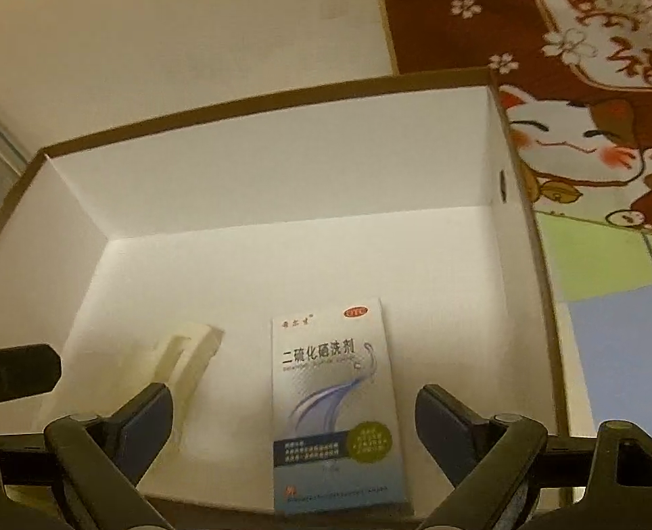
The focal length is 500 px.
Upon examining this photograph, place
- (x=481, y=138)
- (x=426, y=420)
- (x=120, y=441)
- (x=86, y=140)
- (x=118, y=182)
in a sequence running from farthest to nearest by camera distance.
1. (x=118, y=182)
2. (x=86, y=140)
3. (x=481, y=138)
4. (x=426, y=420)
5. (x=120, y=441)

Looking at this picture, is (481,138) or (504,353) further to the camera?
(481,138)

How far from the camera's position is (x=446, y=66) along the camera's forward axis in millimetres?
294

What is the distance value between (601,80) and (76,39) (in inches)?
18.58

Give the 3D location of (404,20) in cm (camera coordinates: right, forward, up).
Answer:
(5.0, 28.1, 14.8)

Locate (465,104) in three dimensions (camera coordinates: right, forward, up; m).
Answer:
(0.087, 0.293, 0.098)

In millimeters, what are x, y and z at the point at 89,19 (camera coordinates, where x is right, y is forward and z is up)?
(-231, 423, 246)

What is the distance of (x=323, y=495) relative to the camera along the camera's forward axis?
0.733ft

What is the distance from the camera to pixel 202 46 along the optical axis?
45.7cm

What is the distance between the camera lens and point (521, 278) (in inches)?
9.33

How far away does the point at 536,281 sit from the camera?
0.192m

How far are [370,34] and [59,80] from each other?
33.2 centimetres

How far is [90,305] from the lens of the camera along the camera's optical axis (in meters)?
0.392

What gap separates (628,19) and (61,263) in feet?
1.410

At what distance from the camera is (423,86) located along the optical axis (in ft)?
0.943

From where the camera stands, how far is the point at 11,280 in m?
0.321

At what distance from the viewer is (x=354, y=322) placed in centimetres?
27.9

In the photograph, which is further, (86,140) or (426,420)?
(86,140)

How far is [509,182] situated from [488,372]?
11.0 cm

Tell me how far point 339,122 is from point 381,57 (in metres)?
0.197

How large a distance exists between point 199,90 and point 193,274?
8.67 inches

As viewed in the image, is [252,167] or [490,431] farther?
[252,167]

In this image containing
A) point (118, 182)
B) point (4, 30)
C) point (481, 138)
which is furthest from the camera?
point (4, 30)
